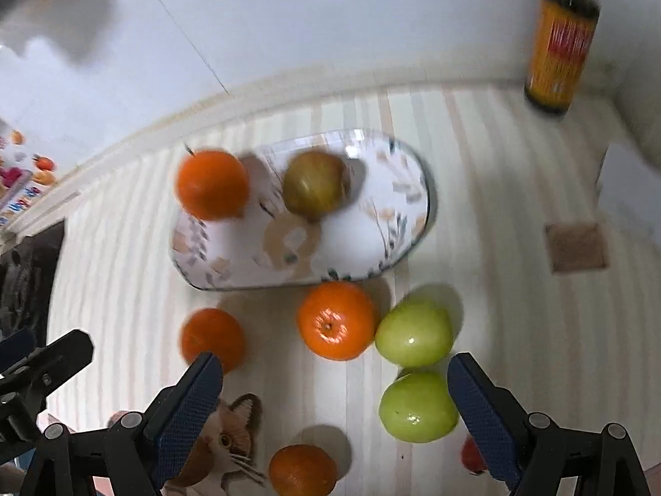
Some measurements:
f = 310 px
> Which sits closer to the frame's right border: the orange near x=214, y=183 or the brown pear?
the brown pear
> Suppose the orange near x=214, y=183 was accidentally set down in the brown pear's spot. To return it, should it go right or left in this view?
left
